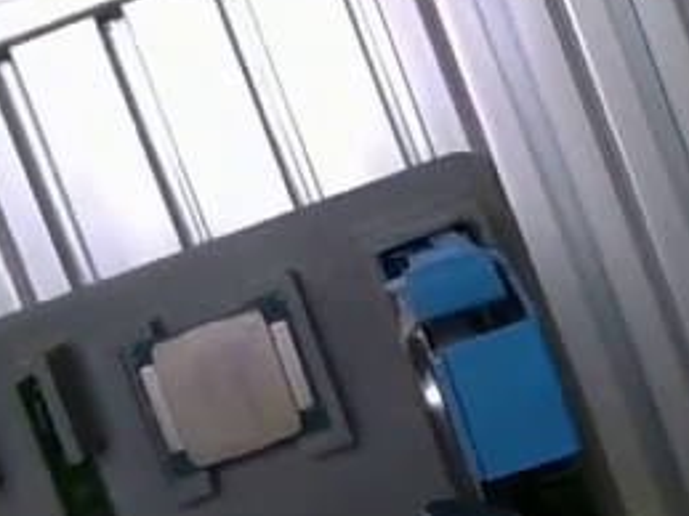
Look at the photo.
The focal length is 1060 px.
nearer item, point (464, 288) vs the square silver chip near (227, 384): Point (464, 288)
camera-to-point (131, 291) distance: 34.0 centimetres
distance camera to point (352, 3): 34.0 centimetres
estimated depth of point (679, 168): 34.3 centimetres
real distance point (464, 288) to the square silver chip near (227, 384): 15.5 centimetres
point (283, 363) z distance from camera: 32.7 centimetres
